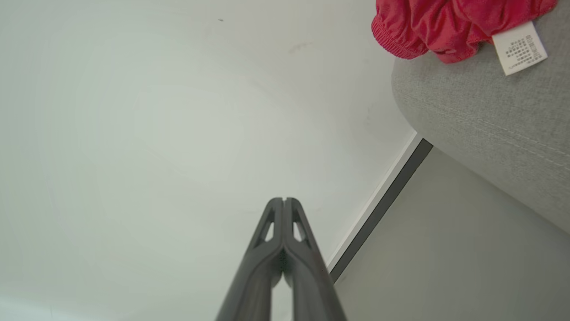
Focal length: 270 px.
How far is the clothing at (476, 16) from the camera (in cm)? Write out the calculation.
Physical size ≈ 12.5 cm
Edges: (375, 16), (539, 16)
Size in pixels = 539 - 375 = 164 px
Depth = focal length · physical size / size in pixels = 270 · 12.5 / 164 = 20.6 cm
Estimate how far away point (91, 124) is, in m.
0.60
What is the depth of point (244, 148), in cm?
66.6
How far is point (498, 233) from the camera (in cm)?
49.6
